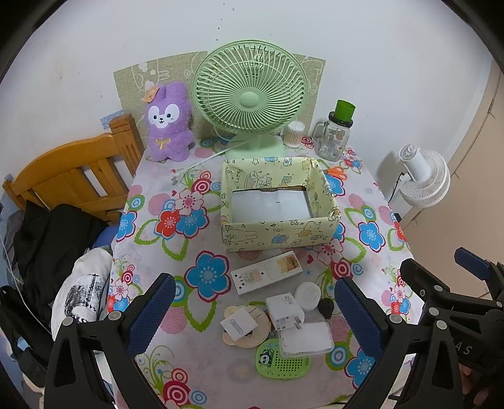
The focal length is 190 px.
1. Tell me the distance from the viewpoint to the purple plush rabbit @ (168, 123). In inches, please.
16.4 inches.
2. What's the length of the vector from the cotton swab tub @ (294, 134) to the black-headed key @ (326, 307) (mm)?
I'd say 464 millimeters.
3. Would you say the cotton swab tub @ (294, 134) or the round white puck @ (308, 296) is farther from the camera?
The cotton swab tub is the farther one.
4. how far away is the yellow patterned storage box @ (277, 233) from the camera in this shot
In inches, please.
Roughly 12.2 inches from the viewpoint.
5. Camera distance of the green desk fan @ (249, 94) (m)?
About 0.284 meters from the camera.
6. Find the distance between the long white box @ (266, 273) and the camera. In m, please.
About 0.326 meters.
